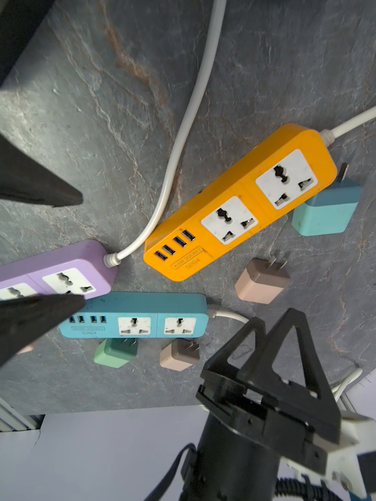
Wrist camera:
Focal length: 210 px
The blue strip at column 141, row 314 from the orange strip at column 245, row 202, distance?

Looks like 16.1 cm.

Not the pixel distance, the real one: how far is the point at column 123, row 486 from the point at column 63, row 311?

Estimated: 59.2 cm.

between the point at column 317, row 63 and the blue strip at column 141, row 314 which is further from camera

The blue strip at column 141, row 314, it's more distant.

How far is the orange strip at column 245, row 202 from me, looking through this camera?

16.4 cm from the camera.

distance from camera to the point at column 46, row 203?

The camera is 9.0 cm from the point at column 46, row 203.

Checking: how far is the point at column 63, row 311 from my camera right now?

7.9 cm from the camera.

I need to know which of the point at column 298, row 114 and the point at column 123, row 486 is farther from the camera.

My answer is the point at column 123, row 486.

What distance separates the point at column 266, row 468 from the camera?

It's 14.5 cm away.

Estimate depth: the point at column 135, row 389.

42.9 cm.

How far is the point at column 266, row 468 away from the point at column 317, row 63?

That's roughly 27.7 cm.

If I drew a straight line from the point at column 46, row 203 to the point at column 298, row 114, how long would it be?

~17.2 cm

